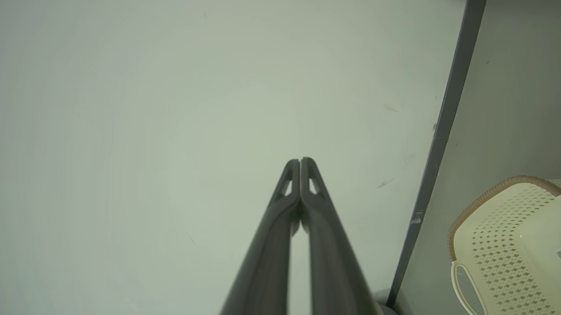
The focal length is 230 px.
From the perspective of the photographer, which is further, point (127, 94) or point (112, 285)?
point (112, 285)

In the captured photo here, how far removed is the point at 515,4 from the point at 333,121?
0.403m

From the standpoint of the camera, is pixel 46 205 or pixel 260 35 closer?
pixel 260 35

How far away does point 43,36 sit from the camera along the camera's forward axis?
40.1cm

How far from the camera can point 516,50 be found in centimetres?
39.9

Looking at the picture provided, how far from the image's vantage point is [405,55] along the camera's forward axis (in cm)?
49.6

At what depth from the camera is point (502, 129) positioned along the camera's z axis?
45.4cm

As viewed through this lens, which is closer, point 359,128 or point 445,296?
point 359,128

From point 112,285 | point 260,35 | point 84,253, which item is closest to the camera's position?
point 260,35

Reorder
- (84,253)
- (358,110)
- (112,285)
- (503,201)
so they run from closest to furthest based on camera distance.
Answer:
1. (503,201)
2. (358,110)
3. (84,253)
4. (112,285)

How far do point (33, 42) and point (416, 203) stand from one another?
3.399 ft

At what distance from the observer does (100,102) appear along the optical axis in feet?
1.571

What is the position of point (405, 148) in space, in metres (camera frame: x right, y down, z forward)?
(0.348, -0.024, 0.636)

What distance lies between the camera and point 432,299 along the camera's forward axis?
2.579 feet

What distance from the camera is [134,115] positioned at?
50.3 cm

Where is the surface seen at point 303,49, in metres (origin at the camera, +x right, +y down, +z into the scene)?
(0.048, -0.221, 0.474)

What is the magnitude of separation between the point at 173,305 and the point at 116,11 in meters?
1.024

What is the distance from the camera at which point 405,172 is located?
68.6 centimetres

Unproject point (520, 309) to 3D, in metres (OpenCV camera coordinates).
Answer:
(0.430, 0.273, 0.375)

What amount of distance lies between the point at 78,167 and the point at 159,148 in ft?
0.649

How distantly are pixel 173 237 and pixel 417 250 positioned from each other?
2.828 ft

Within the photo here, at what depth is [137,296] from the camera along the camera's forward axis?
86.7 centimetres

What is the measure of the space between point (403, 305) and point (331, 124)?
99.0 cm
